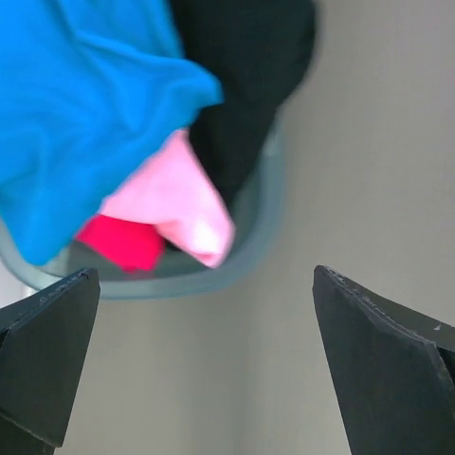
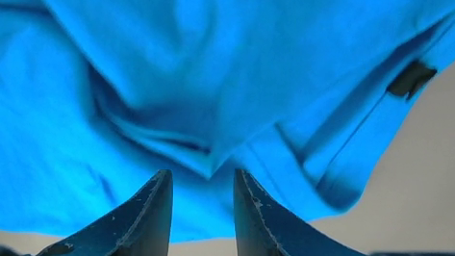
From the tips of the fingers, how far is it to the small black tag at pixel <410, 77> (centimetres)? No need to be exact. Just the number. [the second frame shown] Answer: 9
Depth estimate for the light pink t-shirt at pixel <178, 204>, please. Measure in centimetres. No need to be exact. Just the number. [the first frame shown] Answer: 28
